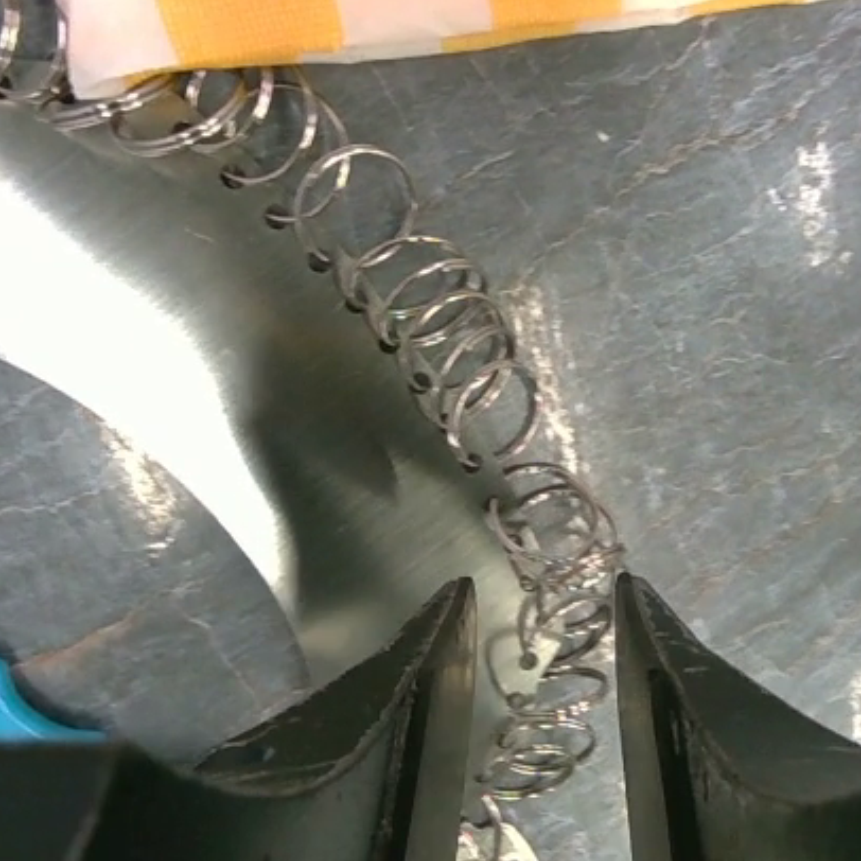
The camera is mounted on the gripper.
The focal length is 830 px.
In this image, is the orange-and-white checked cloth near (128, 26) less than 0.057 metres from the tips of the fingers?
no
